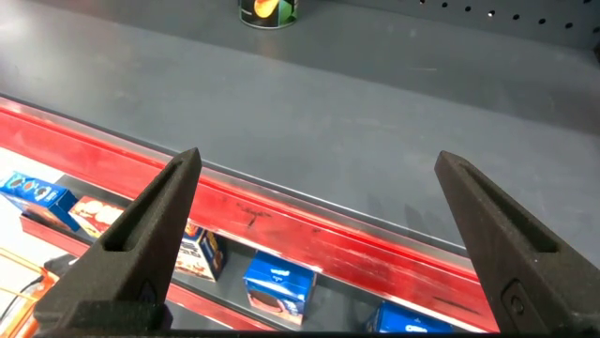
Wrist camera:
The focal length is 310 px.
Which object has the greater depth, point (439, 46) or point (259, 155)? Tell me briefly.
I'd go with point (439, 46).
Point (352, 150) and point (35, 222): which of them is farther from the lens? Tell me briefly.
That would be point (35, 222).
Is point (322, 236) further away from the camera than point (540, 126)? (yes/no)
no
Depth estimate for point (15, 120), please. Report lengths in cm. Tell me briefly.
About 24.0 centimeters.
